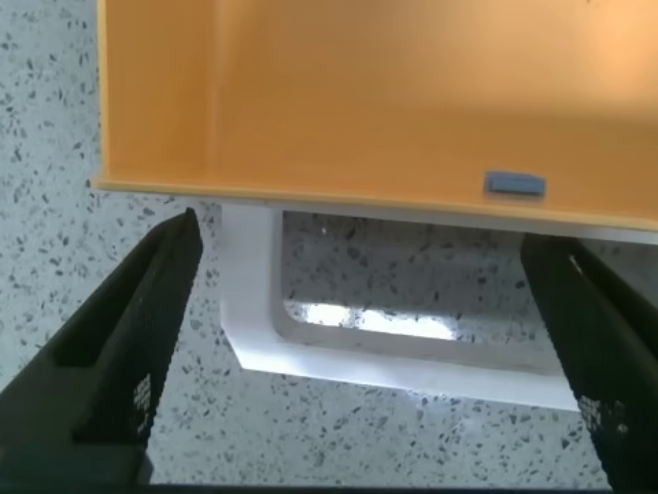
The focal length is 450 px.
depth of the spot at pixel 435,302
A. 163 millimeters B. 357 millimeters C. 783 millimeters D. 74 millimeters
A.
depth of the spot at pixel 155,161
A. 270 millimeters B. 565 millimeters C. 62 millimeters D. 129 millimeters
D.
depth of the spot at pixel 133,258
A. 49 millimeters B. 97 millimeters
B.
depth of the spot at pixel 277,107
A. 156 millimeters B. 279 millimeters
A.
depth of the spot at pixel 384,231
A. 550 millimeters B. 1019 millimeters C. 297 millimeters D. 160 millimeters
D.
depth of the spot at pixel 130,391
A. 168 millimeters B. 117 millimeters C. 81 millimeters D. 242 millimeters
C.
